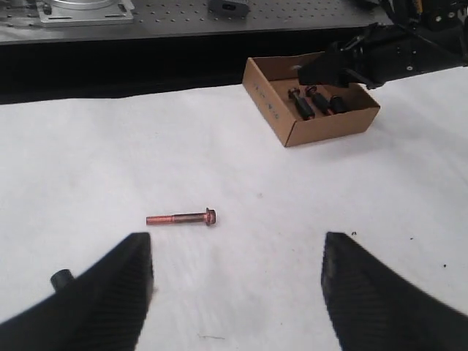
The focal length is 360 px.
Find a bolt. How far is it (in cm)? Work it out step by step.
Position in the image: (180, 218)
Edge pixels: (147, 217), (215, 217)
Span in the image = 215 - 147 = 68 px
True span ≈ 7.2 cm
Depth = focal length × true span / span in the image = 360 × 7.2 / 68 = 38.1 cm
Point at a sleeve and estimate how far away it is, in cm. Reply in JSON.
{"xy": [61, 278], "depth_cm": 31.8}
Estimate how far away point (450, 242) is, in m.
0.445
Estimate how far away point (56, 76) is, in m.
0.525
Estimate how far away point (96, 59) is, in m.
0.529
